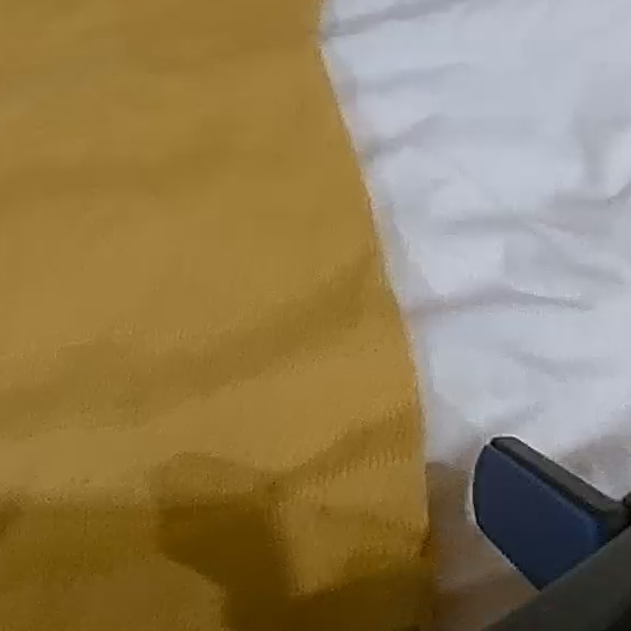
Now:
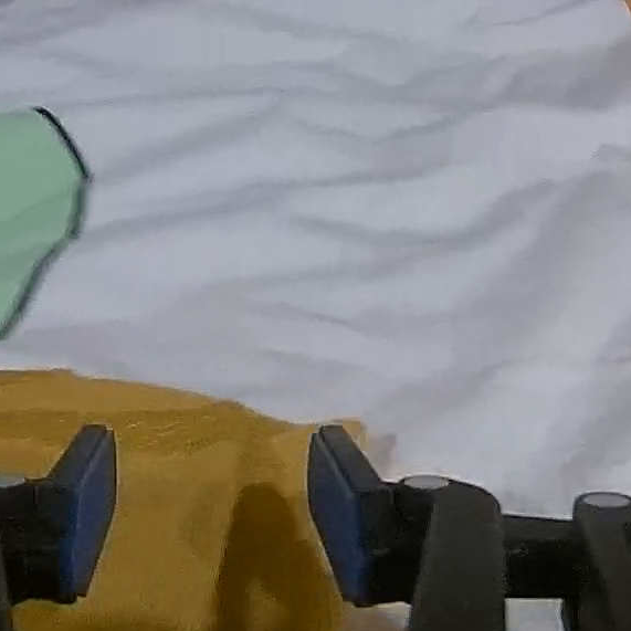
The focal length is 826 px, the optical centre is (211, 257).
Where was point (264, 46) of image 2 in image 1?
out of view
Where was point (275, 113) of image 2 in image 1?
out of view
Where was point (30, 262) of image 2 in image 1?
out of view
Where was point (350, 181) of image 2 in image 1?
out of view
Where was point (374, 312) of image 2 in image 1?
out of view
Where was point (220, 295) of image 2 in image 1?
out of view
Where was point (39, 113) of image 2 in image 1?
out of view
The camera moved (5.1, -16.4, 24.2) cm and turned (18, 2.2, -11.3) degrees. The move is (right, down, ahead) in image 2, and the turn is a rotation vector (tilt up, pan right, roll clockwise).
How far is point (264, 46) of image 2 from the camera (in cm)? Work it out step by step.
In image 1: out of view, so can't triangulate
Depth by eye ≈ 40.0 cm
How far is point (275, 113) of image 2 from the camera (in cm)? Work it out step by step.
In image 1: out of view, so can't triangulate
Depth by eye ≈ 33.9 cm
